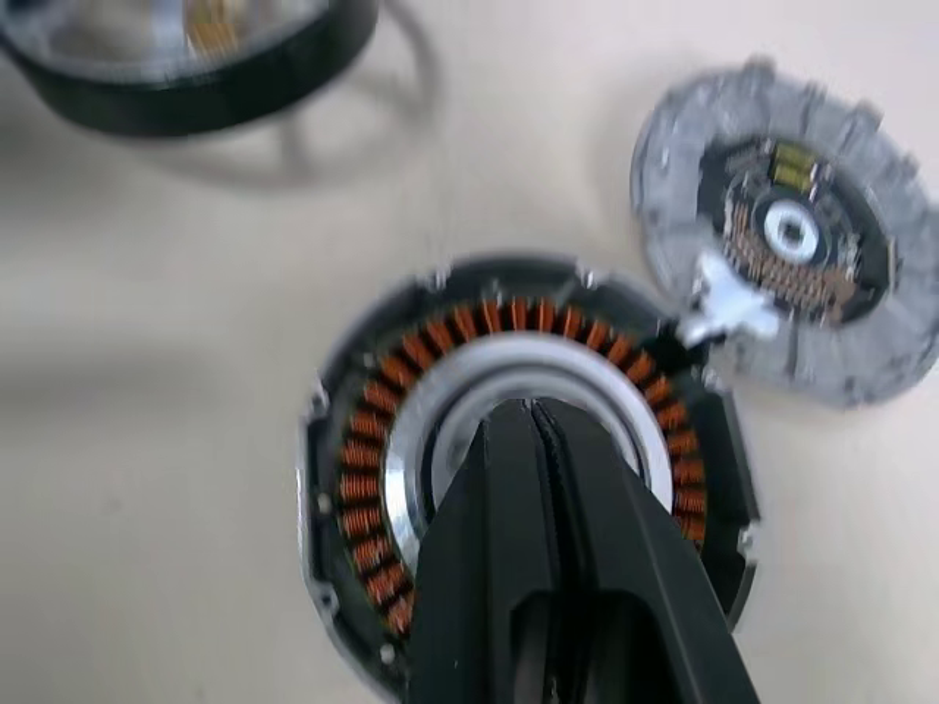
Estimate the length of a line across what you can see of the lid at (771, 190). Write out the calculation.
Actual size: about 8.8 cm
Endpoints: (720, 73), (865, 403)
Size in the image = sqrt((865 - 720)^2 + (403 - 73)^2) = 360 px
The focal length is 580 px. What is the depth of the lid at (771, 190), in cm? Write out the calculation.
Distance = focal length * actual size / size in the image = 580 * 8.8 / 360 = 14.2 cm
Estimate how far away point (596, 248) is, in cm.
15.7
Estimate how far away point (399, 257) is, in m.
0.144
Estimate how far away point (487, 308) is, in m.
0.123
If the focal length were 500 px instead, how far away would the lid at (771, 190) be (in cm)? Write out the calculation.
Distance = focal length * actual size / size in the image = 500 * 8.8 / 360 = 12.2 cm
